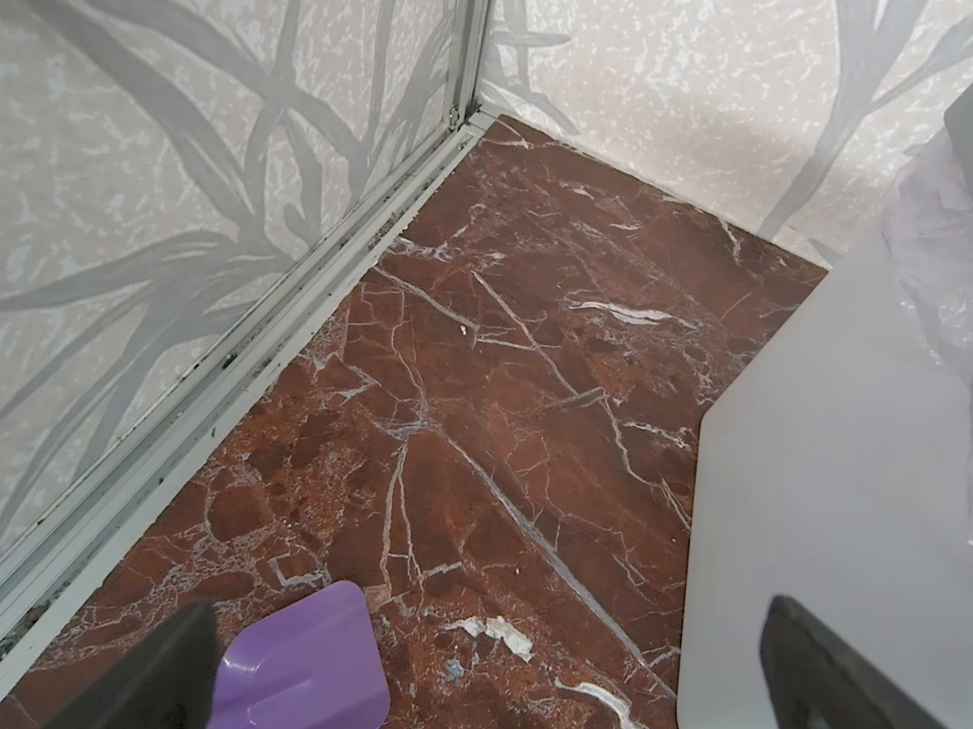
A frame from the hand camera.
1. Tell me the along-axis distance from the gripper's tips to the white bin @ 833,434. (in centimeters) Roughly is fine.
15 cm
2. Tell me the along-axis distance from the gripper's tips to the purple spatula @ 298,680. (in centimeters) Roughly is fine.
12 cm
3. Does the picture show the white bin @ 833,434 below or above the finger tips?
above
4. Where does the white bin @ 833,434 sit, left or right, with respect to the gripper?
right
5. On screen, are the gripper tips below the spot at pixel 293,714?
no
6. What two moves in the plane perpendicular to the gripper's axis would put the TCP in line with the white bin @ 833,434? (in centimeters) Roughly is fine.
17 cm to the right; 8 cm down
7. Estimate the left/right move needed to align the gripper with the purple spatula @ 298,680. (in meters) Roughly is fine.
0.10 m to the left
